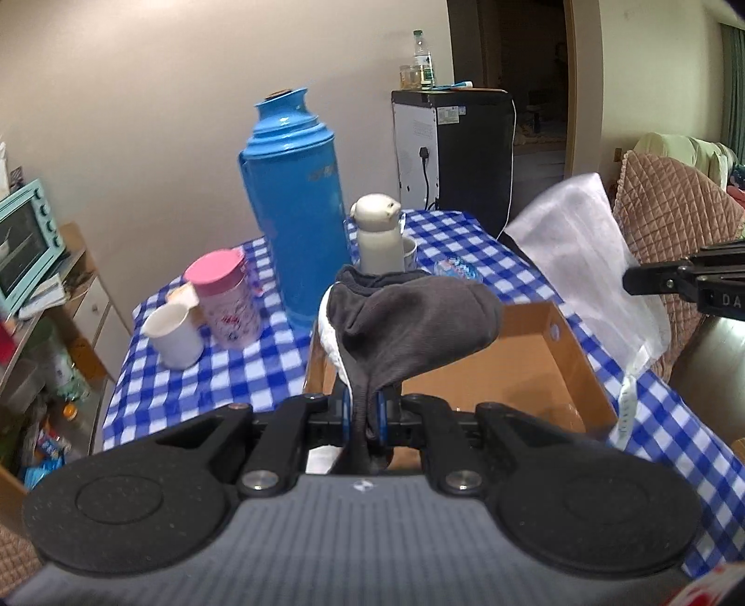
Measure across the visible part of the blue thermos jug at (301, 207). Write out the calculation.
Actual size: about 12.2 cm
Opposite edges: (257, 220), (341, 196)
Size in pixels = sqrt((341 - 257)^2 + (220 - 196)^2) = 87 px
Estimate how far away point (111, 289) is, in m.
1.106
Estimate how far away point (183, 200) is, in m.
1.054
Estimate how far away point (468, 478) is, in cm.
5.9
